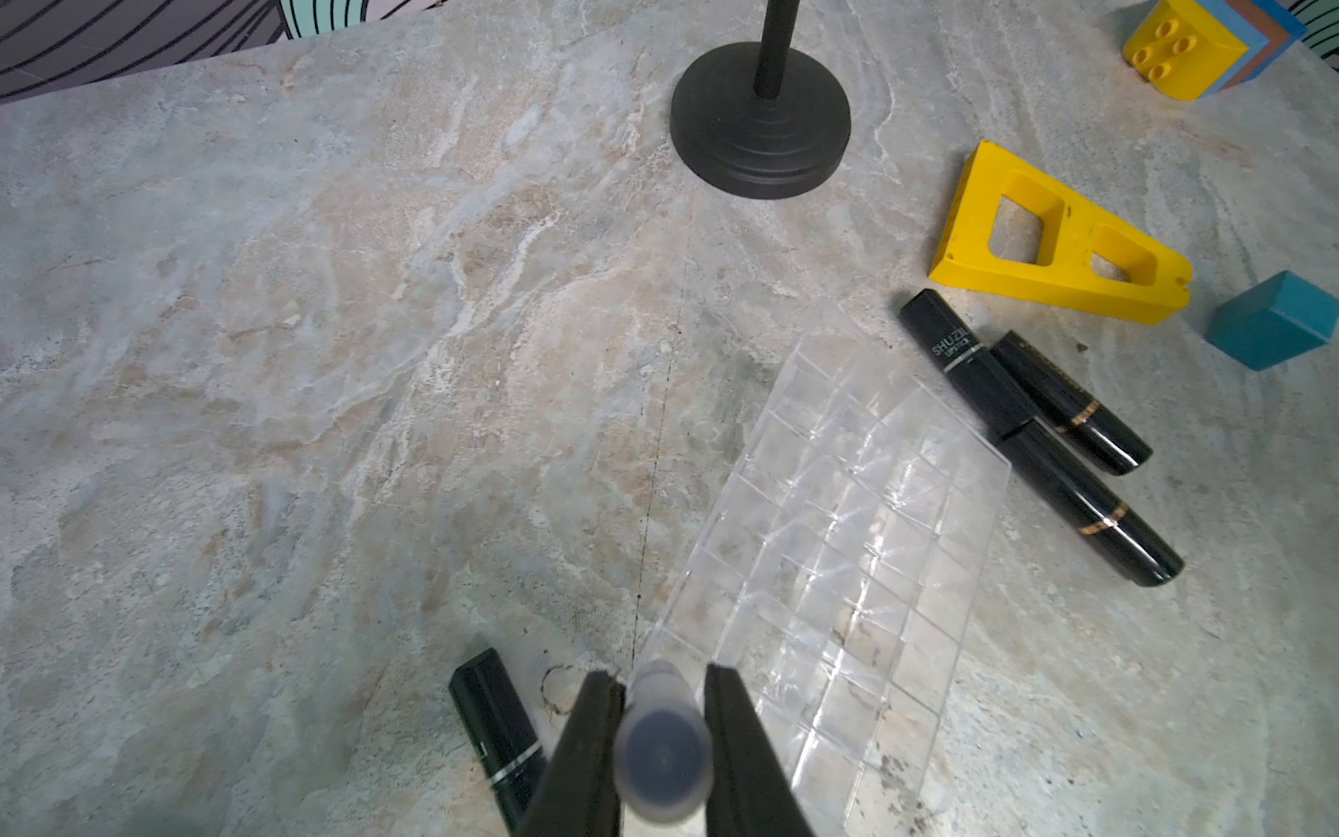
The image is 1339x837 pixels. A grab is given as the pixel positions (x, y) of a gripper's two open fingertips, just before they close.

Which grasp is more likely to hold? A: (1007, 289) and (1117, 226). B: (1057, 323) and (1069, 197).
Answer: B

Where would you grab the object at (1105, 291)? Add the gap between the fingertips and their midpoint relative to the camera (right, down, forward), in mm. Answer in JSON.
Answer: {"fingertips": [[1024, 249], [1183, 320]], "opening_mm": 88, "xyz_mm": [246, -74, 261]}

